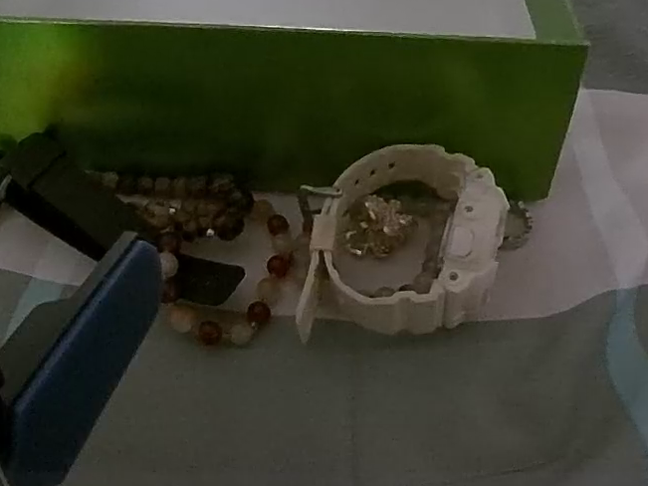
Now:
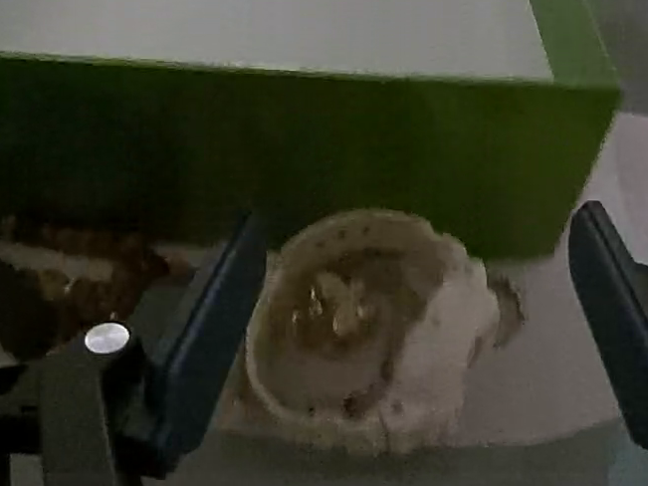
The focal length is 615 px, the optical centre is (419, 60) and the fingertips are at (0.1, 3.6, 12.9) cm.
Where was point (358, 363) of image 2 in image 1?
[404, 261]
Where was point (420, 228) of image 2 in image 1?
[436, 153]
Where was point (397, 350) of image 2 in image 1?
[441, 234]
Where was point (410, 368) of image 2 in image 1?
[455, 245]
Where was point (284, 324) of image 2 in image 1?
[343, 238]
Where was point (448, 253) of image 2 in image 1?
[462, 167]
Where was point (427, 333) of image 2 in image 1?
[462, 217]
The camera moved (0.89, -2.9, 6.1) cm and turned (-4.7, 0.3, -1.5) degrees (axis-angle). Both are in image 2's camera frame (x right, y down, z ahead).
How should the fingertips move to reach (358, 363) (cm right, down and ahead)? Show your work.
Same point in image 1: (404, 261)
Lens distortion: too large to triangulate
Depth by eye ≈ 13.9 cm
Right of the camera ≈ -1.5 cm
Down from the camera ≈ 7.5 cm
Offset = (right, down, depth) - fingertips = (-1.5, 7.5, 13.9) - (0.1, 3.6, 12.9) = (-1.6, 3.9, 1.0) cm
Between the fingers? no
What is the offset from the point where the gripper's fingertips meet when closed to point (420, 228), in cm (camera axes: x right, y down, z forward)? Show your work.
Same point in image 1: (436, 153)
Lens distortion: small
Corrected for the turn = (436, 153) rotated by (4.7, -0.3, 1.5) degrees = (431, 102)
Disparity in y = 102 - 228 = -126 px
Pixels from centre = 102 - 60 = 42 px
Depth = (focal length * move down - pixels from centre * move ahead) / disparity = (615 * (-2.9) - 42 * 6.1) / (-126) = (-1783.5 - 256.2) / (-126) = -2039.7 / (-126) = 16.2 cm
Right of the camera ≈ 0.0 cm
Down from the camera ≈ 4.6 cm
Offset = (right, down, depth) - fingertips = (0.0, 4.6, 16.2) - (0.1, 3.6, 12.9) = (-0.1, 1.0, 3.3) cm
Between the fingers? no
